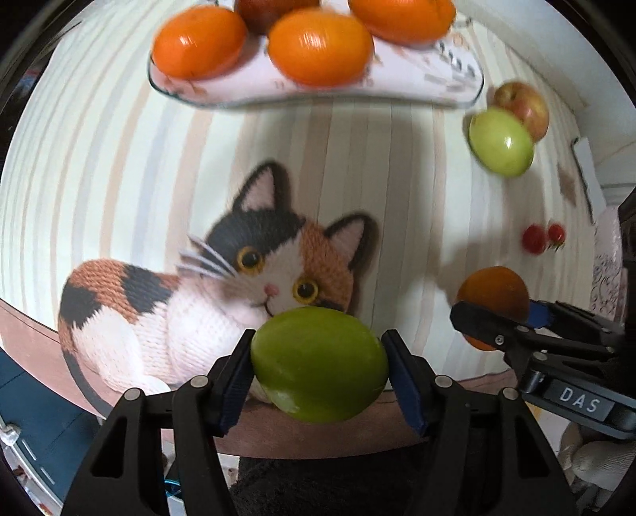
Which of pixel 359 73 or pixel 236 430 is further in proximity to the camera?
pixel 236 430

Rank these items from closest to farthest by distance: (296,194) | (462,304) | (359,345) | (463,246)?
1. (359,345)
2. (462,304)
3. (296,194)
4. (463,246)

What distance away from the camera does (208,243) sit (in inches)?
5.47

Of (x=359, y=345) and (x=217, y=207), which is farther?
(x=217, y=207)

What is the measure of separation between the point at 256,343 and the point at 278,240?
6.9cm

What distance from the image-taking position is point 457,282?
169mm

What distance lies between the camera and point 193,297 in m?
0.140

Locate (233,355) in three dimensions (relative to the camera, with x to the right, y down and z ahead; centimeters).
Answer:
(-3.6, 3.6, 9.2)

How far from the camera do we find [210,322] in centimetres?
14.3

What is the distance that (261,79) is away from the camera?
12.4 centimetres

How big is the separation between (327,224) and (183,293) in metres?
0.102

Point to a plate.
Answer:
(456, 79)

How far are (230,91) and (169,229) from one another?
9.8cm

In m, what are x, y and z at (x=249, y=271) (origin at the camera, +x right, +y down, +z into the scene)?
(-0.043, 0.001, 0.144)

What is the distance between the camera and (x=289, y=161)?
0.142 m

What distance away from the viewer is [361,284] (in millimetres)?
156

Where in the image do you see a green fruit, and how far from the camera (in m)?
(320,362), 0.088 m

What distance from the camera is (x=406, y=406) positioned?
3.05 inches

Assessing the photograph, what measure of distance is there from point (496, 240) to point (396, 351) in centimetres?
15.8
